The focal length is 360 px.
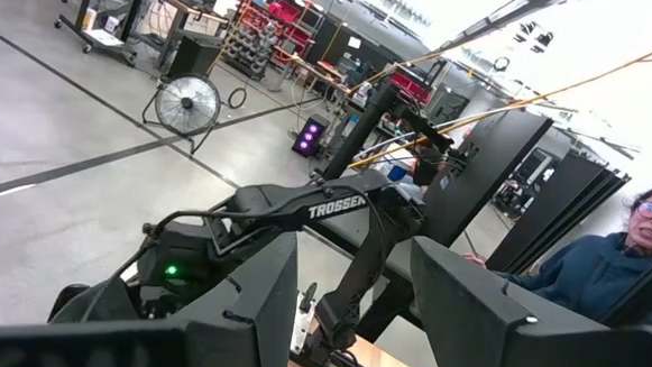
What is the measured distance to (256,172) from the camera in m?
3.53

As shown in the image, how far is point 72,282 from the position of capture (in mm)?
1584

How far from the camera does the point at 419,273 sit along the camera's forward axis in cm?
9.8

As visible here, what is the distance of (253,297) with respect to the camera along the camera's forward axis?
0.07m

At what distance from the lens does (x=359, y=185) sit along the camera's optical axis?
0.51 meters

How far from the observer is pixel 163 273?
1.290ft

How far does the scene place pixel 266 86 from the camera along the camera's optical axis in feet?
19.27

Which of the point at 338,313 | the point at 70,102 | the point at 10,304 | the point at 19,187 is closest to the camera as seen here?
the point at 338,313

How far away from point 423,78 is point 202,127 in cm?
316.3

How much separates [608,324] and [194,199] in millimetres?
2501

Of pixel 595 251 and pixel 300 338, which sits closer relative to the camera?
pixel 300 338

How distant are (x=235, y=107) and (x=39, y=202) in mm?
3099

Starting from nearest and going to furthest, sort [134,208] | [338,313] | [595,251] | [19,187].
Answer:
[338,313] < [595,251] < [19,187] < [134,208]

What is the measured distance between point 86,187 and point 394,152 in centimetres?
186.4

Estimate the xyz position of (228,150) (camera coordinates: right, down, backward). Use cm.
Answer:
(-96.2, -32.0, -358.5)

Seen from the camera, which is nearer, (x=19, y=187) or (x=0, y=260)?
(x=0, y=260)

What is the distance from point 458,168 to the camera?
3.802 feet

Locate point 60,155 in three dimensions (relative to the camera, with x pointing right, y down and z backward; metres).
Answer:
(-1.649, -0.174, -2.233)

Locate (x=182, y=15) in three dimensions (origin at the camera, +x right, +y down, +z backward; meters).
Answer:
(-1.741, -2.041, -4.396)

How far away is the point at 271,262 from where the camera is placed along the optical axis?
3.32 inches

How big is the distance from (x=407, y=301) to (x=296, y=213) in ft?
2.31

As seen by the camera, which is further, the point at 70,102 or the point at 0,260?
the point at 70,102

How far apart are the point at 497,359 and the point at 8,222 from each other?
2190mm
